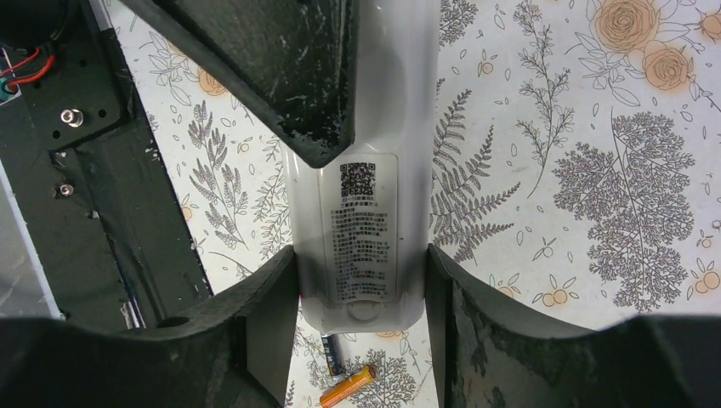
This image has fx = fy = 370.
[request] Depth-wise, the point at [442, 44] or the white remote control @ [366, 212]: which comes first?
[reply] white remote control @ [366, 212]
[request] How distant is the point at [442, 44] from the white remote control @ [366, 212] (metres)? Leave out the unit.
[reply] 0.184
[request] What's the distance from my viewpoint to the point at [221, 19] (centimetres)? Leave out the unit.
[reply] 6.9
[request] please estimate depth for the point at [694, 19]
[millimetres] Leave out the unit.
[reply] 236
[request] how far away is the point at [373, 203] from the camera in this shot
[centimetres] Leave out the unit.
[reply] 11.5
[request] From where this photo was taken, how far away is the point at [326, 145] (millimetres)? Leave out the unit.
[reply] 87
